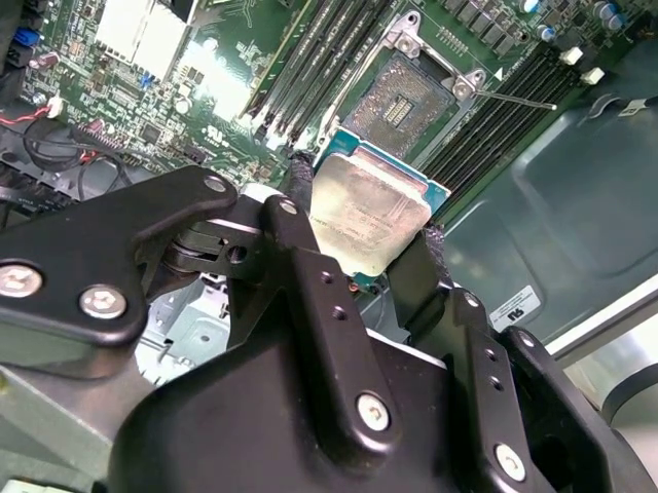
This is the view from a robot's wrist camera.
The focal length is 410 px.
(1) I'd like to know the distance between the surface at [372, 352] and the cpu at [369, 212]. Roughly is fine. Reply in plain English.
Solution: Somewhere around 0.08 m.
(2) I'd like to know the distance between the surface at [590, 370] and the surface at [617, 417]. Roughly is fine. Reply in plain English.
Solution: Somewhere around 0.04 m.
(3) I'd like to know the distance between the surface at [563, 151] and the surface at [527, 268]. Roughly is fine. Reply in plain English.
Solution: Somewhere around 0.09 m.
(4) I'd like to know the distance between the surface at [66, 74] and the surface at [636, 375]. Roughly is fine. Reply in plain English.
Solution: Somewhere around 0.46 m.
